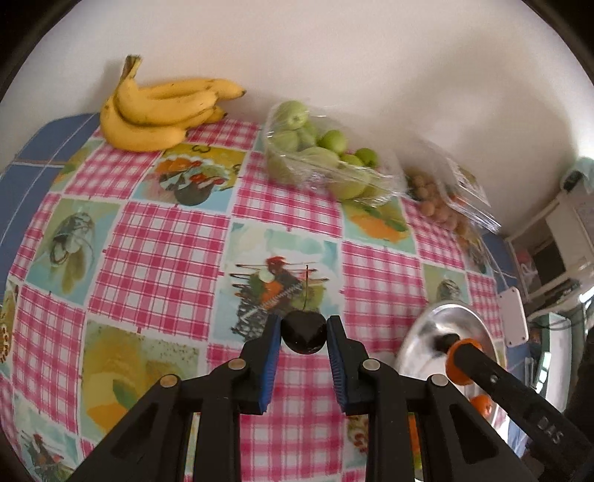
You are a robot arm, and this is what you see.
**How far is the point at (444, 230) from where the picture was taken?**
~34.8 centimeters

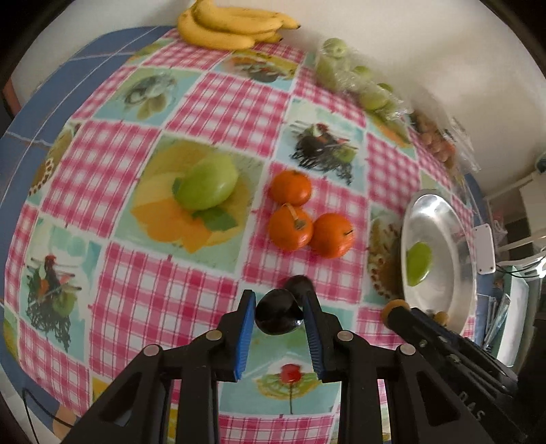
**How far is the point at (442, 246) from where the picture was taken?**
~26.4 centimeters

